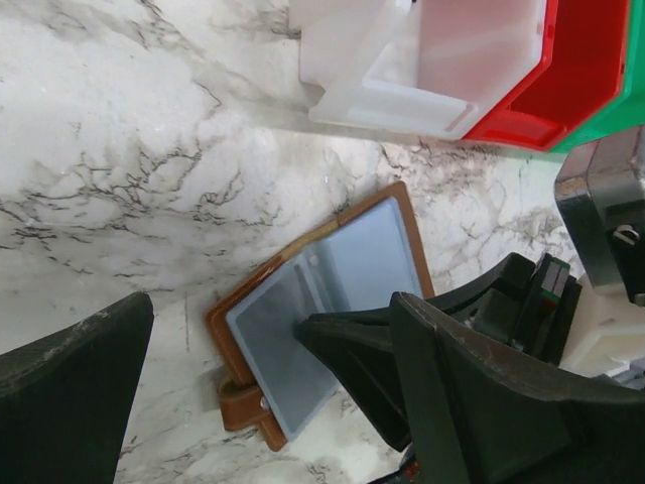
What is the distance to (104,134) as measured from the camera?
0.183m

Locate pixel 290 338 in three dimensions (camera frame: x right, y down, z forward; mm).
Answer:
(-19, 56, 251)

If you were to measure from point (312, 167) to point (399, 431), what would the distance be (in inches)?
5.87

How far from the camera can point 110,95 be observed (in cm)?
18.3

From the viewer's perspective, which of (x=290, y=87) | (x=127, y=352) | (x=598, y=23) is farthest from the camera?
(x=598, y=23)

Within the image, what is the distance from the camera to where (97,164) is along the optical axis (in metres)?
0.183

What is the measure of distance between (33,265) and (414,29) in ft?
0.875

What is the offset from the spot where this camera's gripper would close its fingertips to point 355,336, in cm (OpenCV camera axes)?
(3.3, 2.5, 6.5)

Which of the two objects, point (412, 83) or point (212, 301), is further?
point (412, 83)

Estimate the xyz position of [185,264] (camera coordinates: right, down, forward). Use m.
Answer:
(-0.069, 0.011, 0.215)

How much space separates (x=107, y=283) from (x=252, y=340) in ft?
0.266

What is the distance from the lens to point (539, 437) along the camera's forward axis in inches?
2.53

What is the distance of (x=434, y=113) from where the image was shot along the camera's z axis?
26.1 centimetres

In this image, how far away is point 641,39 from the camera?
1.330 feet

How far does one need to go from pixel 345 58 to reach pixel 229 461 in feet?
0.734

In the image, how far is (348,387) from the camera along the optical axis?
0.756 ft

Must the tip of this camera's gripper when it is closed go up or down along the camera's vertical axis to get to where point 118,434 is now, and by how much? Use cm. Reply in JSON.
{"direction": "down", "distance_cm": 3.2}

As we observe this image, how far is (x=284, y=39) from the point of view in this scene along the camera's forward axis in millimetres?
235

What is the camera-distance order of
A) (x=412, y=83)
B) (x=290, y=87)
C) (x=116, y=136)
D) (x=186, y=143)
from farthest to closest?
(x=412, y=83), (x=290, y=87), (x=186, y=143), (x=116, y=136)

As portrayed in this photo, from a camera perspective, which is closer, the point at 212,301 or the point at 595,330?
the point at 595,330

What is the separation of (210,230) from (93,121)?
0.073m

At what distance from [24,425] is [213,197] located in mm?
157

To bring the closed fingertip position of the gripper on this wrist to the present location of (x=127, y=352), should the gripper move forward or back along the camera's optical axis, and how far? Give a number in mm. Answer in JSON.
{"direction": "back", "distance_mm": 27}

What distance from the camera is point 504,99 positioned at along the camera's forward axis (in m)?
0.270

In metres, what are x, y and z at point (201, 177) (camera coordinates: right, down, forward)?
(-0.061, -0.032, 0.214)

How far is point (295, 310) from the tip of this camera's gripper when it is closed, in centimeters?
10.6

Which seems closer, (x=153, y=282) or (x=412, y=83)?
(x=153, y=282)
